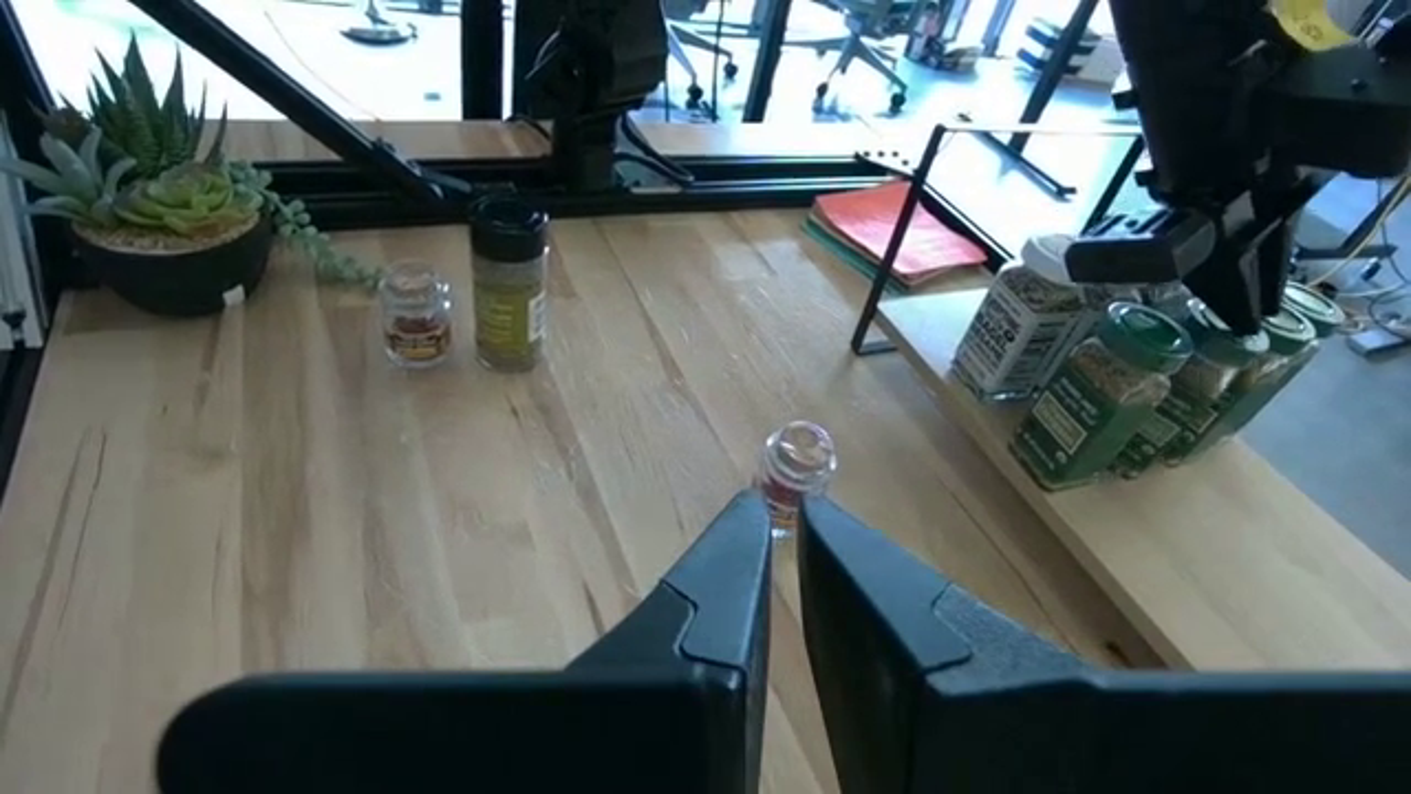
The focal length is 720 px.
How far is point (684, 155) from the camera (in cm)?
72.2
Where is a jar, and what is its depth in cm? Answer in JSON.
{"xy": [1105, 393], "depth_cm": 37.7}
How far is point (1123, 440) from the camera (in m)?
0.398
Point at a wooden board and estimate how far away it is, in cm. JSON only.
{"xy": [1251, 587], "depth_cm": 39.5}
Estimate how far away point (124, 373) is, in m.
0.405
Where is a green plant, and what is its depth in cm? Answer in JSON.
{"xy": [188, 201], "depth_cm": 41.1}
